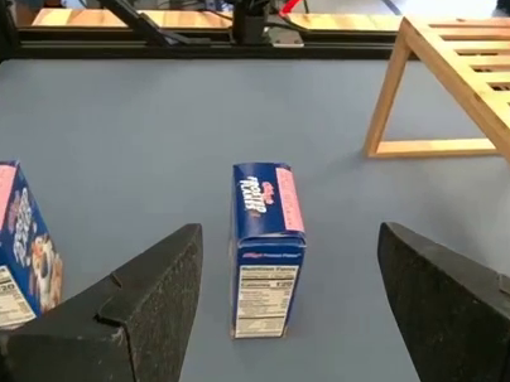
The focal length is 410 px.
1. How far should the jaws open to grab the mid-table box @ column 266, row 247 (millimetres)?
About 42 mm across.
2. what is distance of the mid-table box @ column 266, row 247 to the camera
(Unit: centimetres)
The camera is 24 cm from the mid-table box @ column 266, row 247.
